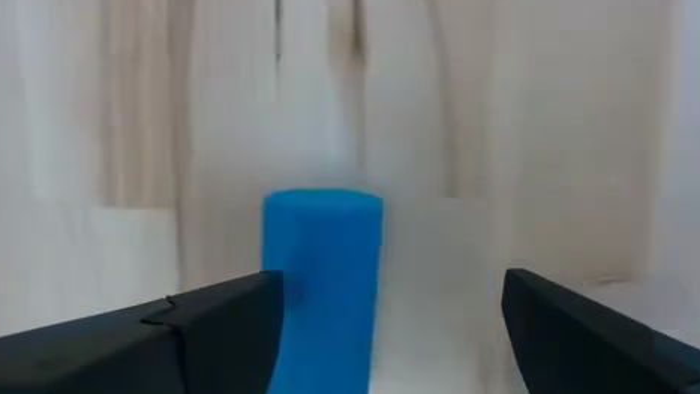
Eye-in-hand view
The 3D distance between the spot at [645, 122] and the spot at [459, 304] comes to 6.5 cm.
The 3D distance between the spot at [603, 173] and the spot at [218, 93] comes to 10.0 cm.
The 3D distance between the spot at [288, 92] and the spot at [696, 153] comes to 10.2 cm.
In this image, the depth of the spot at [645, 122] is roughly 11.9 cm.
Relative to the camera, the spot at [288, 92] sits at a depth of 12.5 cm.
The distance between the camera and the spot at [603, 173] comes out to 12.1 cm.
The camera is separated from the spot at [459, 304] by 12.9 cm.
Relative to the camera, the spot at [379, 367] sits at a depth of 13.4 cm.
